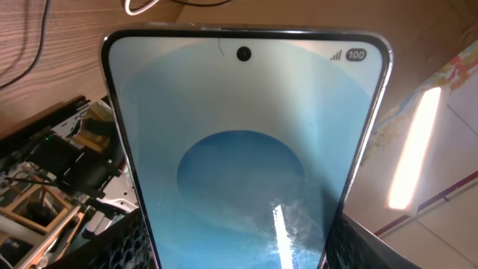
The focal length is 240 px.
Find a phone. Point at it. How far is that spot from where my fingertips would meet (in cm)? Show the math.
Where the fingertips would meet: pixel (237, 221), depth ≈ 9.5 cm
Phone: pixel (244, 104), depth ≈ 6.8 cm
Forward = object depth − fingertip depth = 6.8 − 9.5 = -2.7 cm
Right of the fingertips ≈ 0.2 cm
Down from the fingertips ≈ -4.2 cm
Total distance = √(forward² + right² + down²) = √((-2.7)² + 0.2² + (-4.2)²) = 5.0 cm
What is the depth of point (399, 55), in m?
0.745
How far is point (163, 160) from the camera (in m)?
0.078
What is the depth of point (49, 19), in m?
0.310
